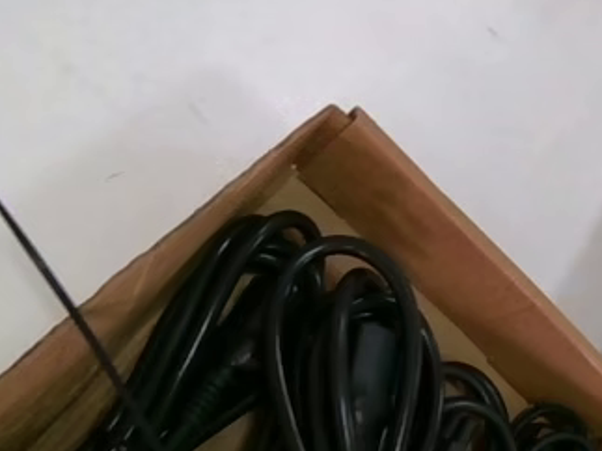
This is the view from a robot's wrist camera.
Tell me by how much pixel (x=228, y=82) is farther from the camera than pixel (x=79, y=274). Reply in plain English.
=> Approximately 4.7 centimetres.
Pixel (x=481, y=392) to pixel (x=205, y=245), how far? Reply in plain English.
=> Somewhere around 12.6 centimetres.
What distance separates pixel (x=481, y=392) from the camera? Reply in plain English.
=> It's 28.9 centimetres away.
